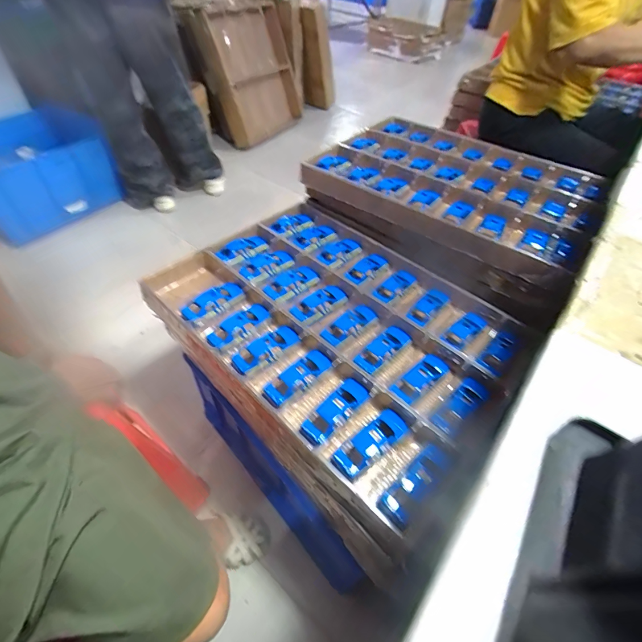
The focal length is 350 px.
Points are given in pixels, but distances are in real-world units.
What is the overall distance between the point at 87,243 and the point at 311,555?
1872mm

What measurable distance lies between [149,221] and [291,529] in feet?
5.442

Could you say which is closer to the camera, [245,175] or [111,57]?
[111,57]

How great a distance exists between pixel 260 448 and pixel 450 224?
0.579 metres

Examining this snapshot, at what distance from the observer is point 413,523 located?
1.448 feet

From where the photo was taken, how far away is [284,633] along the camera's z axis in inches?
27.31

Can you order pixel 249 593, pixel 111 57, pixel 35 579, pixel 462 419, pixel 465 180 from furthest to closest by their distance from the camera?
1. pixel 111 57
2. pixel 465 180
3. pixel 249 593
4. pixel 462 419
5. pixel 35 579

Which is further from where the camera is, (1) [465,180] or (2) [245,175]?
(2) [245,175]

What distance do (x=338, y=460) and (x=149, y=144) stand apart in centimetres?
154.6

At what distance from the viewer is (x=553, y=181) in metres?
0.928

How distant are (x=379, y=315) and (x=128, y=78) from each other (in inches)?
56.13

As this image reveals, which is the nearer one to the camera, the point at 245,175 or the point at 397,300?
the point at 397,300

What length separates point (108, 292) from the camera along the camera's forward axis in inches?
74.54

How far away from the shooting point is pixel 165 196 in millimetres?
1608

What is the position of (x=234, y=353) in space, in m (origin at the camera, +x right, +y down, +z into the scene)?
(-0.151, 0.056, 0.609)

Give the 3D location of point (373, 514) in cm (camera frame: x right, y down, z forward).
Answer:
(6.8, 25.0, 45.1)

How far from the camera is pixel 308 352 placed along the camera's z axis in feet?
2.101

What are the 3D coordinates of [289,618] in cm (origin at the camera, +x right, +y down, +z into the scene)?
(-6.3, 60.5, 70.7)

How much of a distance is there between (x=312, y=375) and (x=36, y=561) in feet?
1.301

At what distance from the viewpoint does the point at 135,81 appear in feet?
4.419

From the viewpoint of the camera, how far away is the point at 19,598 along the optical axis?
28.7 centimetres

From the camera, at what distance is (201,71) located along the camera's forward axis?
1.931 m

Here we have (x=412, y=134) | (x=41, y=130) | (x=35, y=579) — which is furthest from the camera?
(x=41, y=130)
